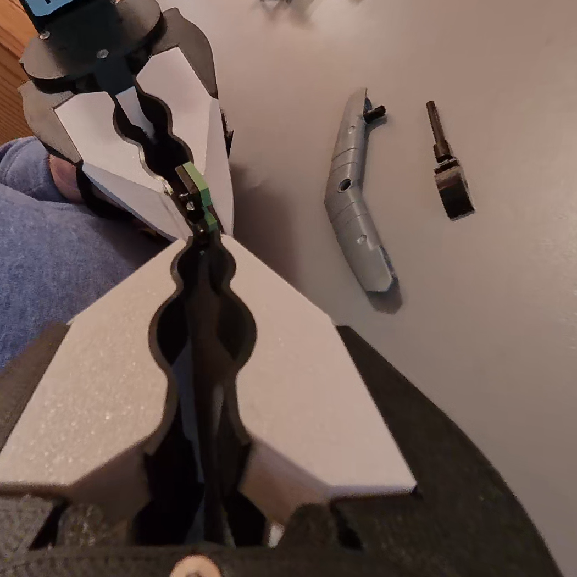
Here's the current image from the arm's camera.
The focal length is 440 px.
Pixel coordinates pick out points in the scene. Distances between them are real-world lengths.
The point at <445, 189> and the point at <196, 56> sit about 4.7 in from each other.
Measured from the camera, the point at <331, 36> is 10.8 in away.
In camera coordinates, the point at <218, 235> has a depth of 5.0 in.
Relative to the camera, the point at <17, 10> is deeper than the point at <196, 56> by 17.3 in.
